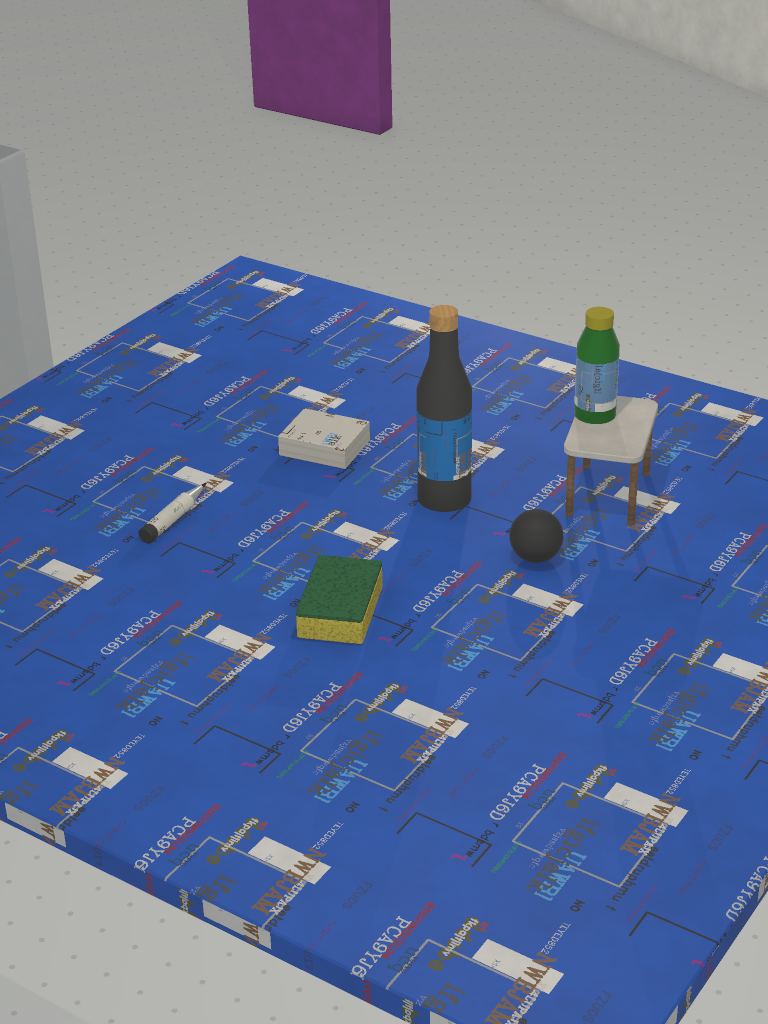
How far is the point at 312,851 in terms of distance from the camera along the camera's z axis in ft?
5.12

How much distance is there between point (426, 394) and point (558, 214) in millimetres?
2582

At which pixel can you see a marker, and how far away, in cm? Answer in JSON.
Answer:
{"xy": [169, 514], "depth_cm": 198.7}

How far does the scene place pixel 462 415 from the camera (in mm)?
1951

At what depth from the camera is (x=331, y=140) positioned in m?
4.87

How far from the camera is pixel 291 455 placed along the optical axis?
211.1cm

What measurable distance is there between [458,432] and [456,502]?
0.09 m

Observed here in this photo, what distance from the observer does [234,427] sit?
7.140 ft

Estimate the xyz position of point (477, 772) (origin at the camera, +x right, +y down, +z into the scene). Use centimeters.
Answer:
(8.4, 23.5, 164.4)

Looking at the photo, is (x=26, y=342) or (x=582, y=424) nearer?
(x=582, y=424)

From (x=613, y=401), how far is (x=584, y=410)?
33 mm

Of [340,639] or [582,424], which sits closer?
[340,639]

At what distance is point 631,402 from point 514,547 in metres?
0.24

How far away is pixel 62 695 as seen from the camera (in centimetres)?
175.0

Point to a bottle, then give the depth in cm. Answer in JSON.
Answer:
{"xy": [597, 368], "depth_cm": 194.8}

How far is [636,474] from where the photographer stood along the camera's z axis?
194.5cm

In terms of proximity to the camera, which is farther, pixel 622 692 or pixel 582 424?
pixel 582 424

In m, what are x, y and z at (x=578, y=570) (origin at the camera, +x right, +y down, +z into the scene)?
(0.204, 0.061, 1.909)

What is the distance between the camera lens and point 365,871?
1.54 meters
